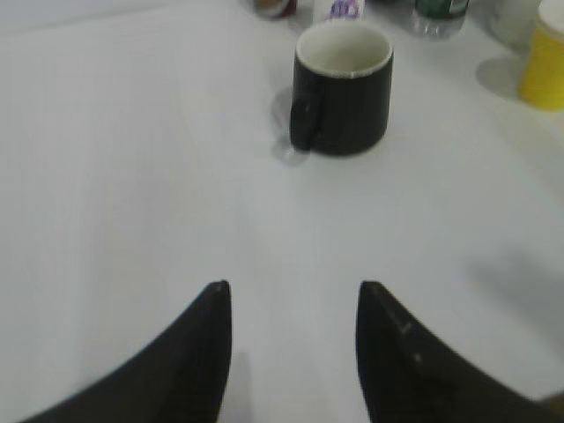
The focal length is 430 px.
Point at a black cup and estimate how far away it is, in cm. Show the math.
Pixel: (344, 56)
Edges: (337, 154), (346, 20)
Size in the image = sqrt((346 - 337)**2 + (154 - 20)**2) = 134 px
True size ~ 11.5 cm
Depth = focal length * true size / size in the image = 430 * 11.5 / 134 = 36.9 cm
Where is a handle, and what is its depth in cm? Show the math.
Pixel: (306, 105)
Edges: (302, 150), (307, 94)
Size in the image = sqrt((307 - 302)**2 + (150 - 94)**2) = 56 px
True size ~ 4.9 cm
Depth = focal length * true size / size in the image = 430 * 4.9 / 56 = 37.6 cm
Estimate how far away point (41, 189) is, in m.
0.388
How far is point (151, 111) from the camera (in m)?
0.453
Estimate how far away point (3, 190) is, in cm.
38.8
